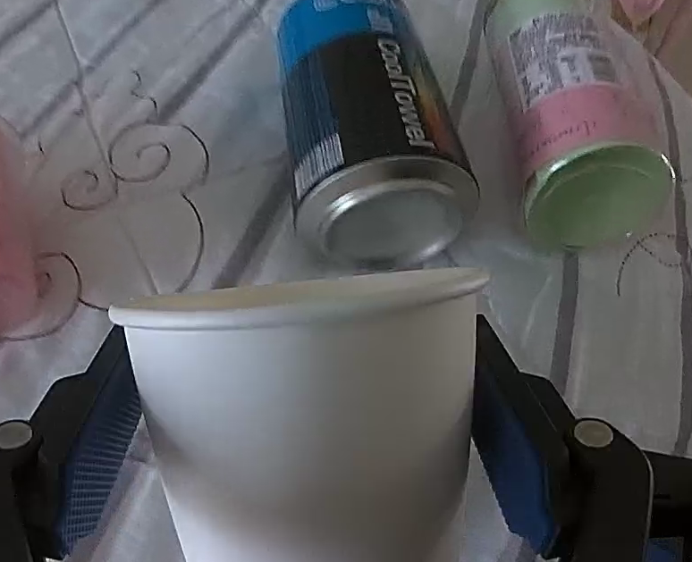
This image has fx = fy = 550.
Q: how much behind the point at column 369, row 183 is the point at column 539, row 159
A: The point at column 539, row 159 is farther by 1.0 inches.
Q: depth from camera for the point at column 127, row 530
A: I'd say 5.7 inches.
Q: Checking: how far is the point at column 329, row 470 from my camera right now?
A: The point at column 329, row 470 sits about 3.1 inches away.
Q: At what distance from the camera does the point at column 320, row 126 appear?
A: Somewhere near 6.9 inches.
Q: How far is the point at column 536, row 247 from where the picture was taken?
A: The point at column 536, row 247 sits about 8.6 inches away.
